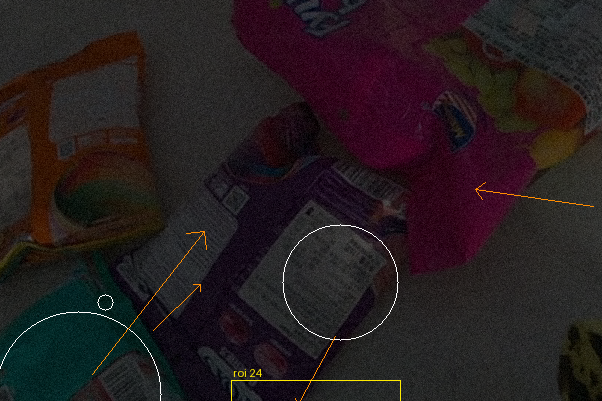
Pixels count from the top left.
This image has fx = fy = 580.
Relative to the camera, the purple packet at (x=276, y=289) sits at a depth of 28.0 cm.
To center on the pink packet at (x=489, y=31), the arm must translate right.
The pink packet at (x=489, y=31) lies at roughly 29.9 cm from the camera.
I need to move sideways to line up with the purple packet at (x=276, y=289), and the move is 0.6 cm right.
